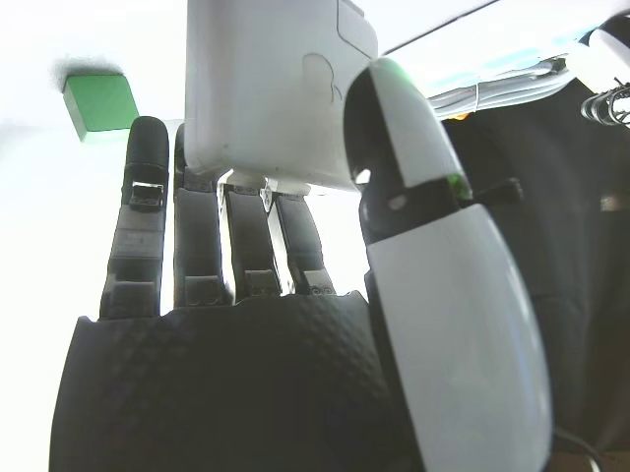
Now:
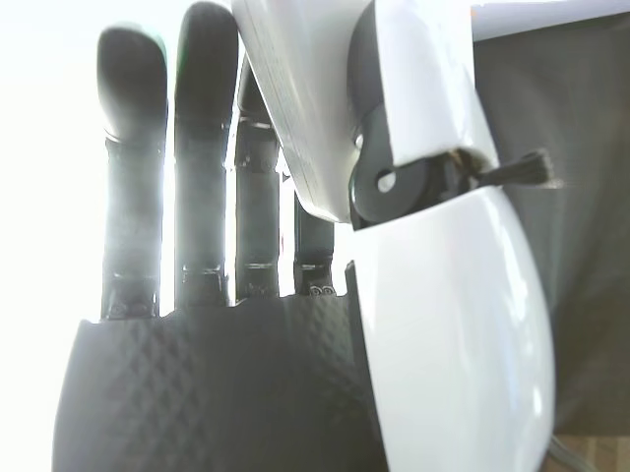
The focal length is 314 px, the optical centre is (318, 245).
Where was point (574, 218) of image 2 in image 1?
[592, 239]
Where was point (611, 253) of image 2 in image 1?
out of view
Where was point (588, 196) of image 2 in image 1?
[602, 218]
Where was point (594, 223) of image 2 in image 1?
[612, 243]
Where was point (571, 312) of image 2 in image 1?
[603, 326]
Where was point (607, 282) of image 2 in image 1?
out of view
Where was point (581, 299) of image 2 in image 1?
[611, 314]
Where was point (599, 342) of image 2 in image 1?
out of view
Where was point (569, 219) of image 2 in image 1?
[588, 240]
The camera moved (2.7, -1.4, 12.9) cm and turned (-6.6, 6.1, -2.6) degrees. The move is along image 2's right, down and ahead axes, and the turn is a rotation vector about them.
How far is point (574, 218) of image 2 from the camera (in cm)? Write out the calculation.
In image 1: (592, 239)
Lens distortion: too large to triangulate
Depth by eye ≈ 66.1 cm
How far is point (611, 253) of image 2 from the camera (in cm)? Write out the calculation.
In image 1: out of view, so can't triangulate
Depth by eye ≈ 65.5 cm
